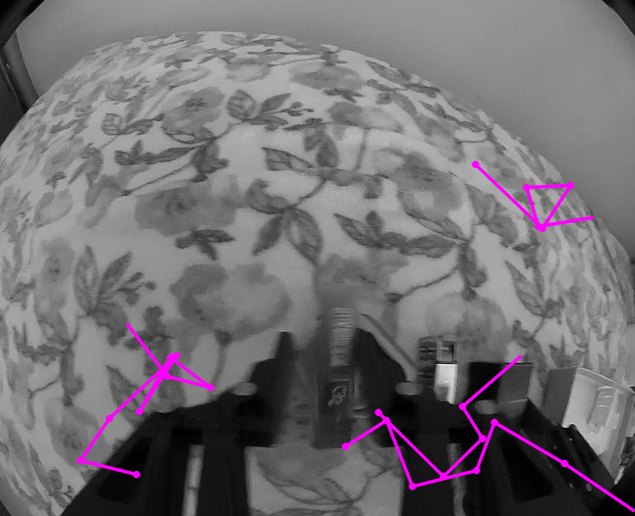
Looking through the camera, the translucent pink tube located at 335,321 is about 12 centimeters away.
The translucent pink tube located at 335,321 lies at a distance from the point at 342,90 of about 22 centimeters.
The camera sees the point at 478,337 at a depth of 15 centimeters.
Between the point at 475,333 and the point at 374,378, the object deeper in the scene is the point at 475,333.
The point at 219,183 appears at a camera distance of 16 centimeters.
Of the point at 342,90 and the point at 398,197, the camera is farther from the point at 342,90.
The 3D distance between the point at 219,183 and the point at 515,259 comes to 24 centimeters.
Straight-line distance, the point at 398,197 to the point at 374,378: 13 centimeters.
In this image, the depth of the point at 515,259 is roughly 18 centimeters.
